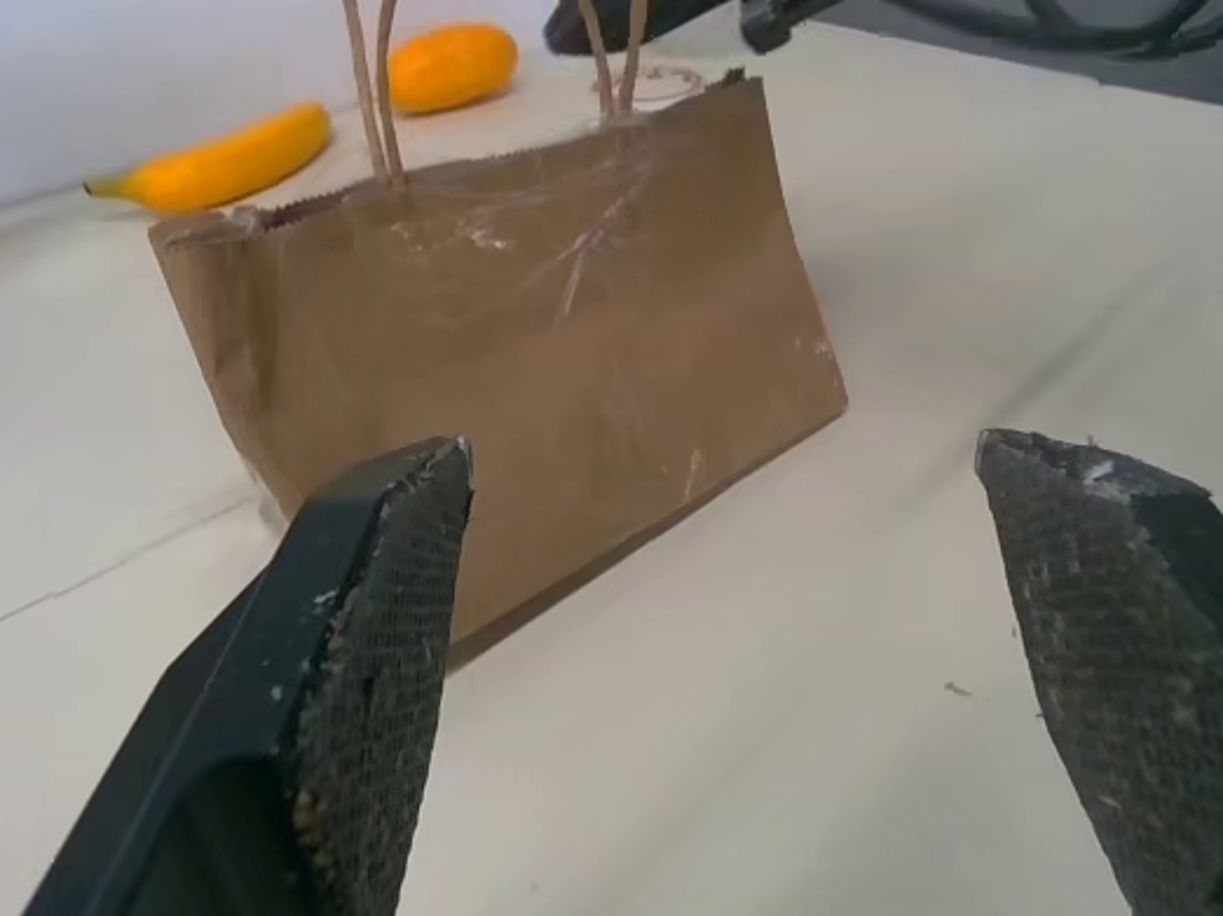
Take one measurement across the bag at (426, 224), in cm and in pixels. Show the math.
Real span ≈ 17.3 cm
Opposite edges: (190, 336), (739, 77)
Span in pixels = sqrt((739 - 190)^2 + (336 - 77)^2) = 607 px
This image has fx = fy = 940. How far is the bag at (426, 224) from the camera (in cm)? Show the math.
Distance from the camera = focal length * real span / span in pixels = 940 * 17.3 / 607 = 26.8 cm
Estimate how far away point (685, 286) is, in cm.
29.6
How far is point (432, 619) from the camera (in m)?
0.088
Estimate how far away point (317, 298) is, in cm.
23.3
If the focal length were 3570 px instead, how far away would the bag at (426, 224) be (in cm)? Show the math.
Distance from the camera = focal length * real span / span in pixels = 3570 * 17.3 / 607 = 101.7 cm
